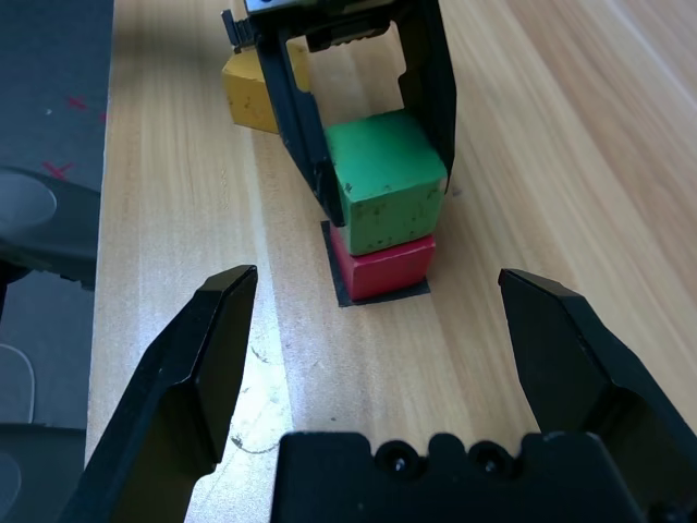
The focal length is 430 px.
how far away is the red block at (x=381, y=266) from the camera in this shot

The camera is 0.203 m from the red block at (x=381, y=266).

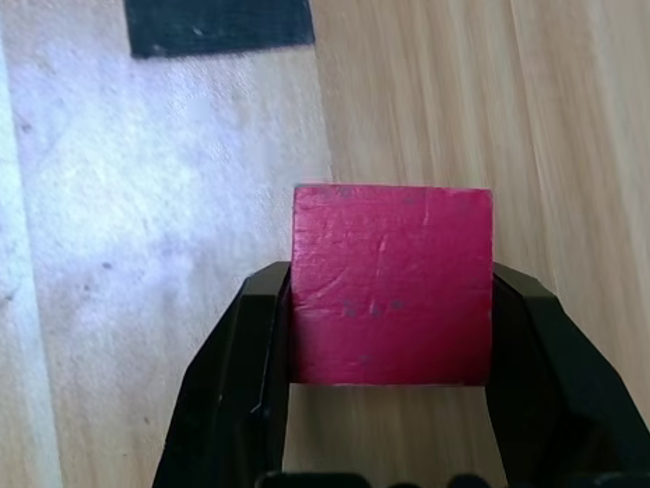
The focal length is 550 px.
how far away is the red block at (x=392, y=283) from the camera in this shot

The camera is 0.114 m from the red block at (x=392, y=283).

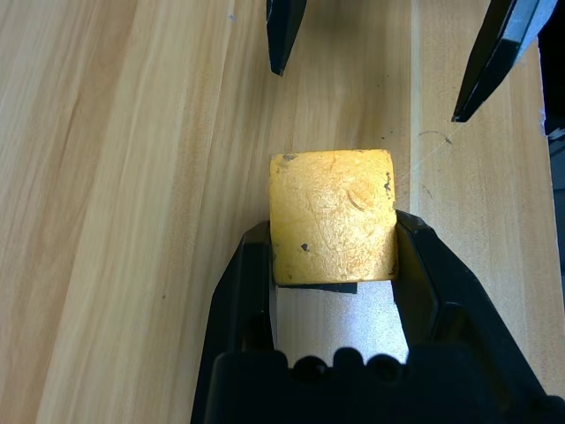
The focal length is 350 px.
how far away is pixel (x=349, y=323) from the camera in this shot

The camera is 0.217 m from pixel (x=349, y=323).

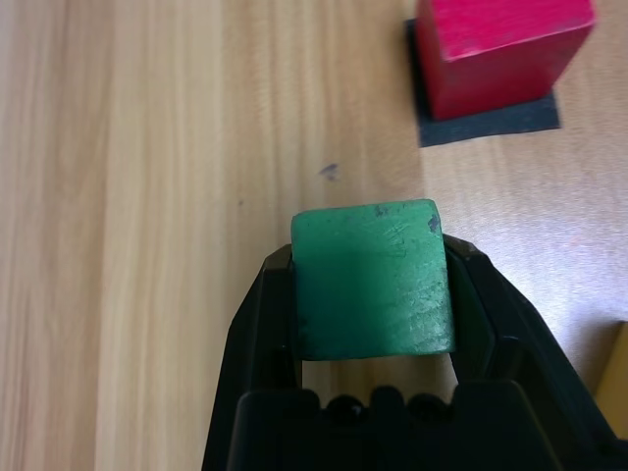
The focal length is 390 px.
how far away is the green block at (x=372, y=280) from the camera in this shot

The camera is 0.107 m from the green block at (x=372, y=280).

